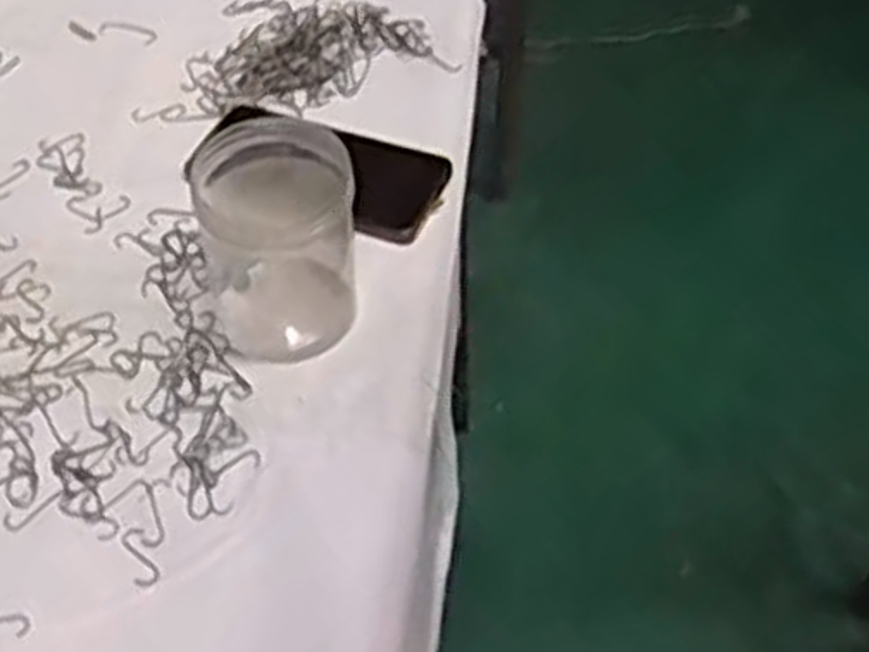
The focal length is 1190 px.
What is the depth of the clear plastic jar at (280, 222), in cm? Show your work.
Edge pixels: (256, 114), (294, 362)
Actual size ≈ 14.7 cm
Size in the image = √((294 − 256)² + (362 − 114)²) = 251 px
Distance from the camera = focal length × actual size / size in the image = 1190 × 14.7 / 251 = 69.7 cm
